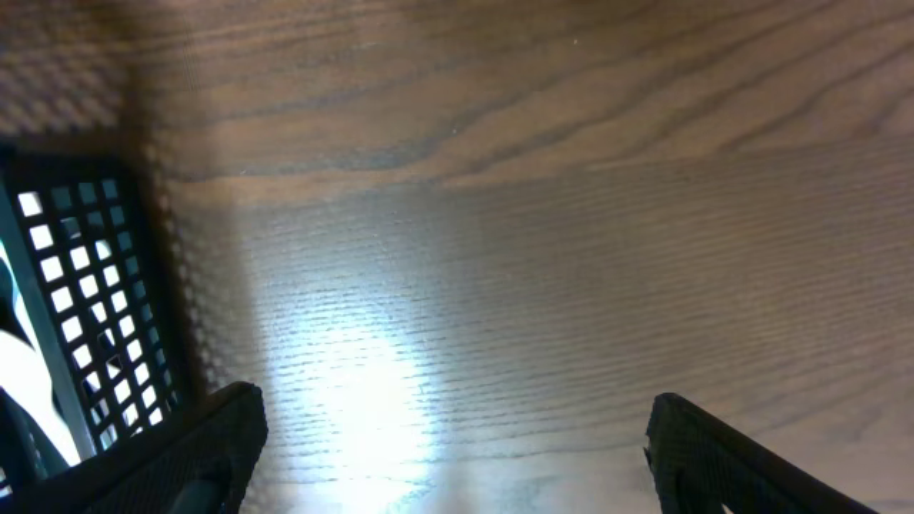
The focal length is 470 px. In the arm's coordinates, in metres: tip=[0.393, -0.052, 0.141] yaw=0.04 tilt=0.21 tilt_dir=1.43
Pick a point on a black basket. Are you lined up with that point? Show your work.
Black basket: pixel (77, 236)
Where the gripper would land: (443, 257)
Error right in the image: about -0.147 m
Error up in the image: about 0.022 m
Image right, in the arm's axes = (cos(yaw), sin(yaw)) = (cos(0.04), sin(0.04)) = (0.999, 0.040)
Image up, in the arm's axes = (-sin(yaw), cos(yaw)) = (-0.040, 0.999)
Move = error right * image right + error up * image up = -0.147 * (0.999, 0.040) + 0.022 * (-0.040, 0.999) = (-0.148, 0.016) m
Target = tip + move = (0.393, -0.052) + (-0.148, 0.016) = (0.245, -0.036) m
Length of the move = sqrt((-0.148)^2 + 0.016^2) = 0.149 m
Lined up (within 0.02 m)? 0.149 >= 0.02, so no
